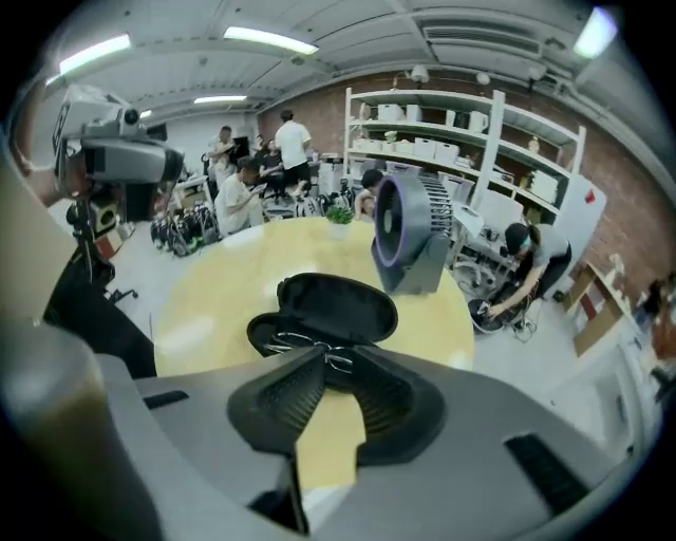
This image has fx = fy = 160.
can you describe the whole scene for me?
a gripper reaches over a light yellow table toward an open black case, with a round fan-like device and a small green plant also on the table. behind it is a busy workshop with several people standing, sitting or bending over, plus white shelves full of boxes against a brick wall. part of another robot arm shows on the left, and bright ceiling lights run overhead.
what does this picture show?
a wide fisheye view of a gripper at an open black case on a yellow table, in a workshop with people and shelves in the background.
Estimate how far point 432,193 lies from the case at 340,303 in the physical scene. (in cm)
roughly 19.3 cm
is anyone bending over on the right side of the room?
yes, someone in a dark cap
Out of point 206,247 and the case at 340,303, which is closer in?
The closer one is the case at 340,303.
